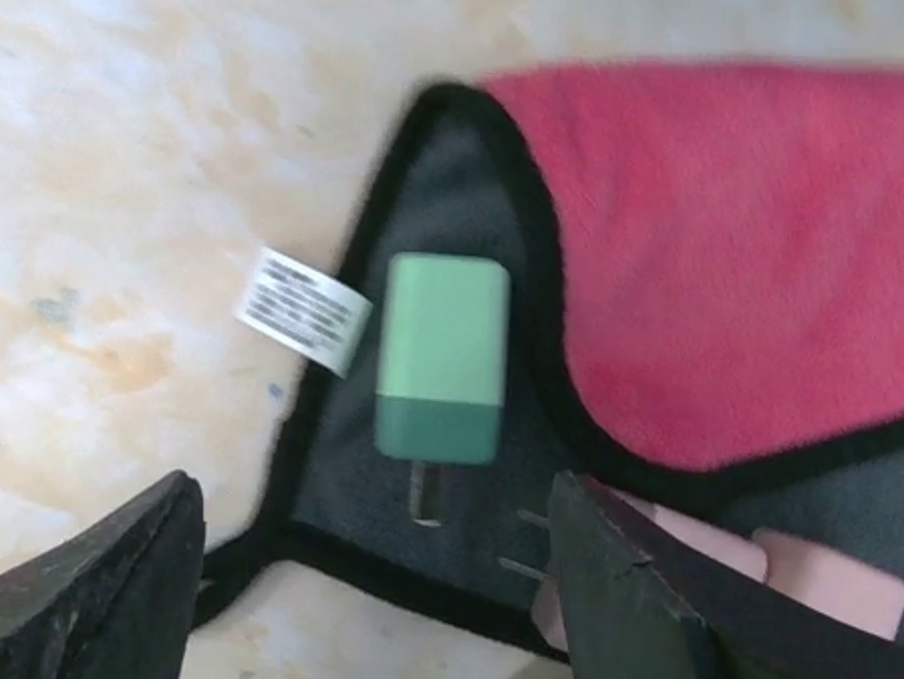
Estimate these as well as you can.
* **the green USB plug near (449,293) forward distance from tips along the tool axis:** 5.7 cm.
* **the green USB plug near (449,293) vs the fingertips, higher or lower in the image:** Higher.
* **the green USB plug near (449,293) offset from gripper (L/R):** Right 1.4 cm.
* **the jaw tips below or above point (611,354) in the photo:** Below.
